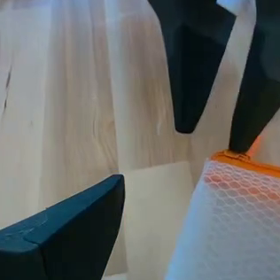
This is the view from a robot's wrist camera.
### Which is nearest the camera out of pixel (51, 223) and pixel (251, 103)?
pixel (51, 223)

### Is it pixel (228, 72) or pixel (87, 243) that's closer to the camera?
pixel (87, 243)

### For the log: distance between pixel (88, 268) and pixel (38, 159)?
approximately 11.6 cm

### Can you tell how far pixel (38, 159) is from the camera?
approximately 18.5 cm

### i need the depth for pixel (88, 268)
approximately 8.0 cm

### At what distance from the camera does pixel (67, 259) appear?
approximately 7.0 cm

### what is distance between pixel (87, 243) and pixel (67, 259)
approximately 1.0 cm

